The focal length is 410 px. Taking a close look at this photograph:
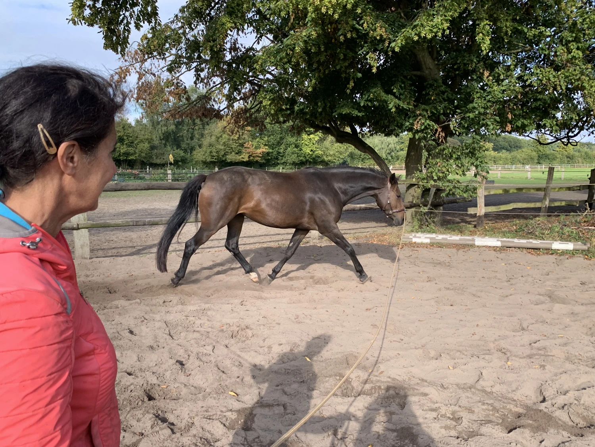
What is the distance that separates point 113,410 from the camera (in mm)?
1093

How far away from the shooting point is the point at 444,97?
367 inches

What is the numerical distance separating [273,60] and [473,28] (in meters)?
4.56

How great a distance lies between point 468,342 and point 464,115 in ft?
20.7

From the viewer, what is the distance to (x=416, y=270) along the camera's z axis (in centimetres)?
690

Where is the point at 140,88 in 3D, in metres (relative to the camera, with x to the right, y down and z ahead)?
(-4.27, -3.68, 11.29)

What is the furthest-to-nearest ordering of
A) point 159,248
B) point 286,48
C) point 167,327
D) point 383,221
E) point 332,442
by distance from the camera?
point 383,221, point 286,48, point 159,248, point 167,327, point 332,442

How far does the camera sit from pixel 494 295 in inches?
218

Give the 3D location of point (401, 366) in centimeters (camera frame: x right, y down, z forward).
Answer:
(89, 123, 356)

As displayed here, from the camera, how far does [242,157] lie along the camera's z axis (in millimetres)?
44219

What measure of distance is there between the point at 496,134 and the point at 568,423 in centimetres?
753

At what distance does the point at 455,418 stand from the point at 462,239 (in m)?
6.15

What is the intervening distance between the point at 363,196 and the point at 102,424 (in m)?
6.15

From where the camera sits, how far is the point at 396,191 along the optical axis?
6.82 metres

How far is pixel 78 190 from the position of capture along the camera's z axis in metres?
1.01

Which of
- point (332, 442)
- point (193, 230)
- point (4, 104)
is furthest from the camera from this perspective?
point (193, 230)

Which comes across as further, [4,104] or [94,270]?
[94,270]

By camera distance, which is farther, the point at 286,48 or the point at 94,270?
the point at 286,48

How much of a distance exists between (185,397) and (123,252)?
5.89m

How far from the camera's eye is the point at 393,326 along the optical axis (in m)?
4.49

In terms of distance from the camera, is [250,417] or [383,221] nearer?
[250,417]

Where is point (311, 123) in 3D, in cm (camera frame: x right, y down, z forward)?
(36, -265, 1105)

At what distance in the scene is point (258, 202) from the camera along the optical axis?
6.34 meters
